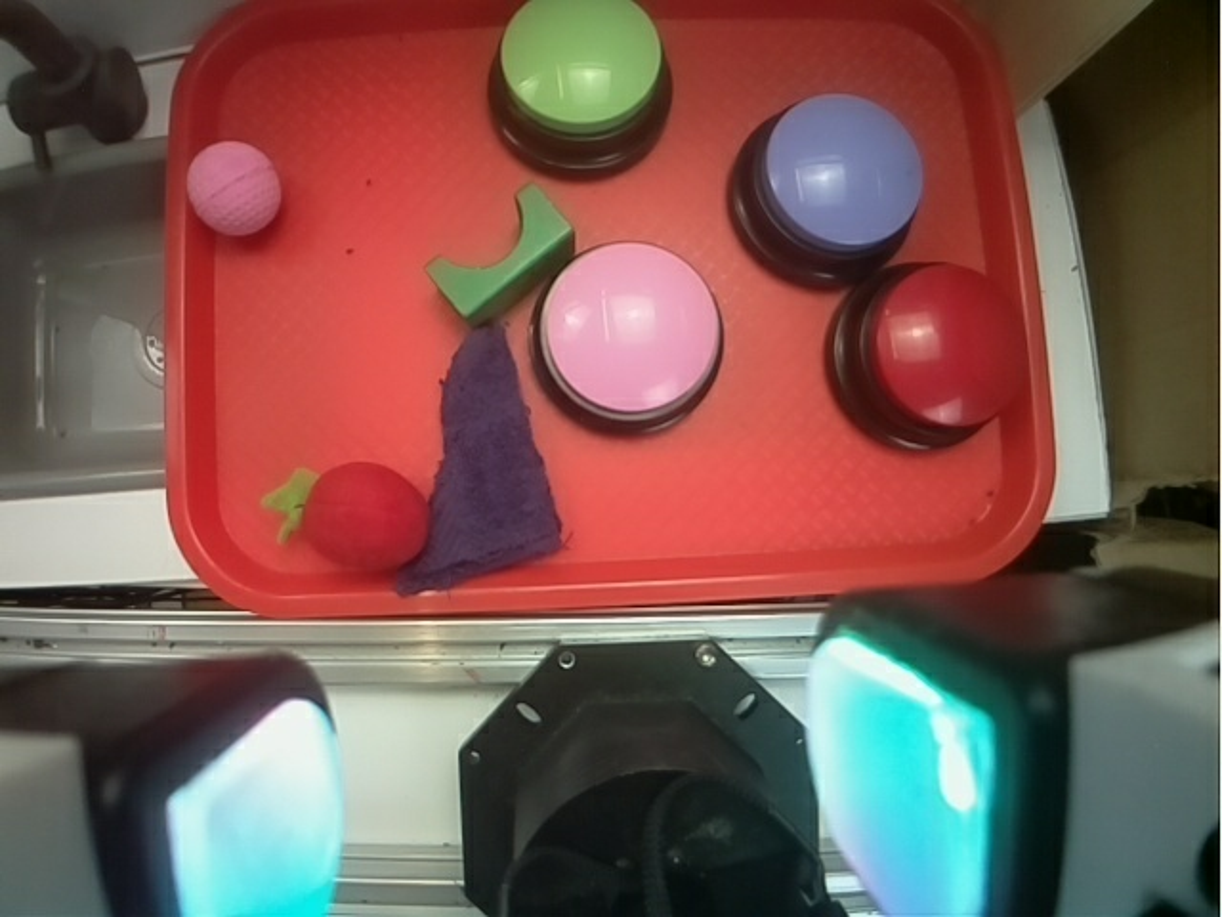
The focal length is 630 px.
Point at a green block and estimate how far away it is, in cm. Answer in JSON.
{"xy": [510, 281], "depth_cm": 25.6}
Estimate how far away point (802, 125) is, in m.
0.26
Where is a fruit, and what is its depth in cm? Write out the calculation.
Pixel: (363, 514)
Edges: (346, 465), (346, 568)
Span in the image = 568 - 465 = 103 px
Actual span ≈ 4.1 cm
Distance = focal length × actual span / span in the image = 630 × 4.1 / 103 = 25.1 cm
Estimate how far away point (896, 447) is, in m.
0.28
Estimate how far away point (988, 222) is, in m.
0.28
